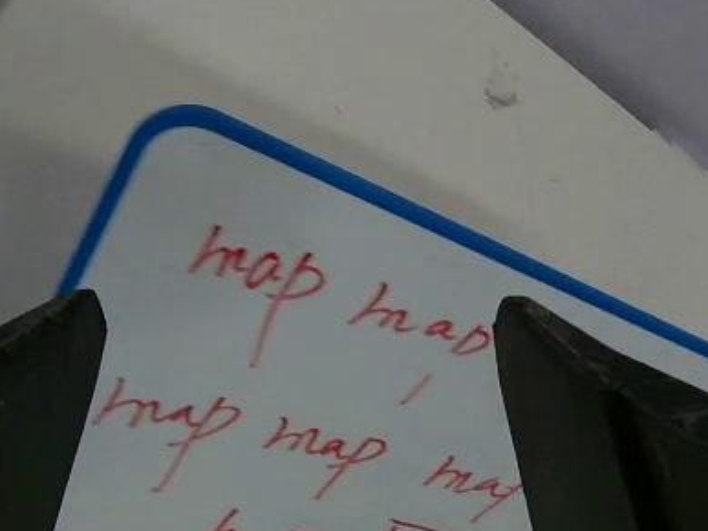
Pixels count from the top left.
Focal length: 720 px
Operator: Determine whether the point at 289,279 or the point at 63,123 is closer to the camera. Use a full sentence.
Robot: Between the point at 289,279 and the point at 63,123, the one closer to the camera is the point at 289,279.
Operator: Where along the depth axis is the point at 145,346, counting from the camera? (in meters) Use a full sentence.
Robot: The distance from the camera to the point at 145,346 is 0.253 m.
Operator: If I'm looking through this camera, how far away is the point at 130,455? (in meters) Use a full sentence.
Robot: The point at 130,455 has a depth from the camera of 0.279 m.
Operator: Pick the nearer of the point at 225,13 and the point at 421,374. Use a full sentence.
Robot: Of the two, the point at 225,13 and the point at 421,374, the one nearest the camera is the point at 421,374.
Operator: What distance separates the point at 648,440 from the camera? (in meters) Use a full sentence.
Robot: Relative to the camera, the point at 648,440 sits at a depth of 0.082 m.
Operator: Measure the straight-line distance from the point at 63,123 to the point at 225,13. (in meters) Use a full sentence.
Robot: The estimated distance from the point at 225,13 to the point at 63,123 is 0.107 m.
